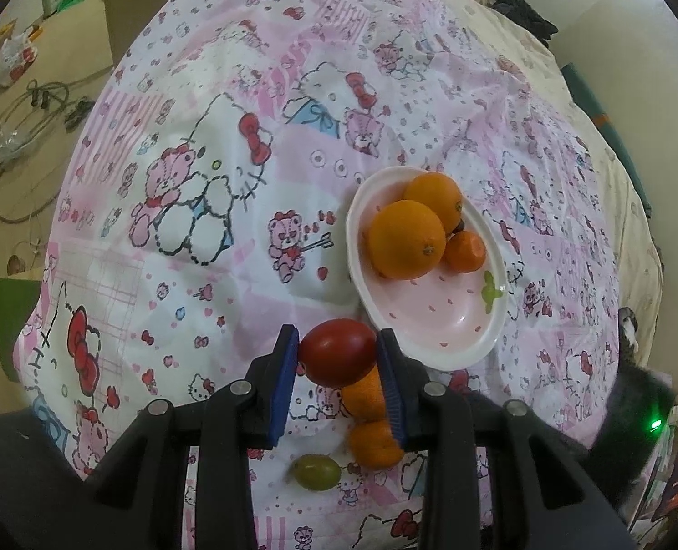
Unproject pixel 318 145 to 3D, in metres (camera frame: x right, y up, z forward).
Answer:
(-0.018, 0.113, 0.226)

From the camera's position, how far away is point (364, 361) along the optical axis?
0.12 m

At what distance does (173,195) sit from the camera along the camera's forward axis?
0.525 ft

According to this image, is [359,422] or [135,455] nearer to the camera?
[135,455]

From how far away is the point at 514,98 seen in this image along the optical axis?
16.24 inches

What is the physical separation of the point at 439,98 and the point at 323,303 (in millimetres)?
329

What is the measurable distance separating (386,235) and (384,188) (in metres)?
0.07

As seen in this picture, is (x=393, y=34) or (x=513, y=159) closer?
(x=393, y=34)

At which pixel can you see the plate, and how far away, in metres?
(448, 342), 0.237 metres

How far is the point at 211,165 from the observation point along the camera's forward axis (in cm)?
17.2

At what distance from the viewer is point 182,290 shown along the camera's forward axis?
15.9 cm

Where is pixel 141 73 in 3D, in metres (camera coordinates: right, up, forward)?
(-0.197, 0.199, 0.172)

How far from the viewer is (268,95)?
21.3cm

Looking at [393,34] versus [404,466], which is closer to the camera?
[404,466]

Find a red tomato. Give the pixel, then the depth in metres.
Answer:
[337,350], 0.115 metres

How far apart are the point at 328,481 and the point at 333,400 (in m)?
0.06

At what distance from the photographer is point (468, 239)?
25.3 cm

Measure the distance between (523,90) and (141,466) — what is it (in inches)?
28.50

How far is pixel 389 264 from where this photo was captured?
0.21 metres
